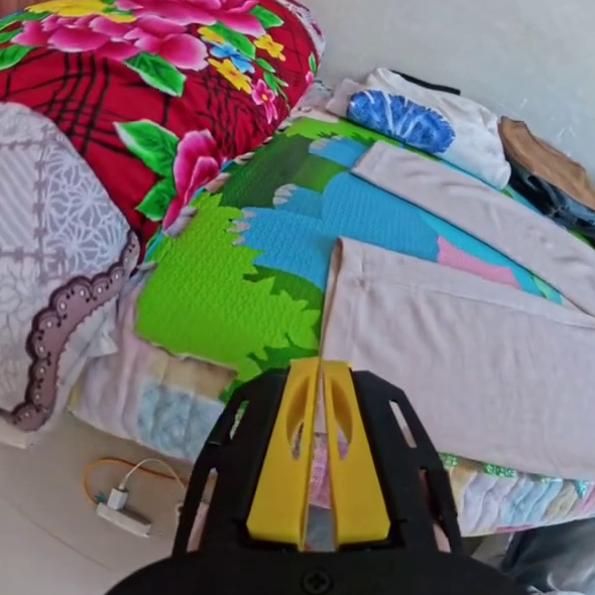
What is the depth value of the spot at [153, 235] in millimetres?
Roughly 229 millimetres.
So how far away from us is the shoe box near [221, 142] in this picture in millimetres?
Shoe box not found.
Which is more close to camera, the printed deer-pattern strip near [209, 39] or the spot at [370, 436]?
Not visible.
So how far away from us is the power strip in this picture in millimetres?
Roughly 500 millimetres.
Distance of the spot at [140, 233] relative to the spot at [460, 479] in millimetres?
Roughly 344 millimetres.
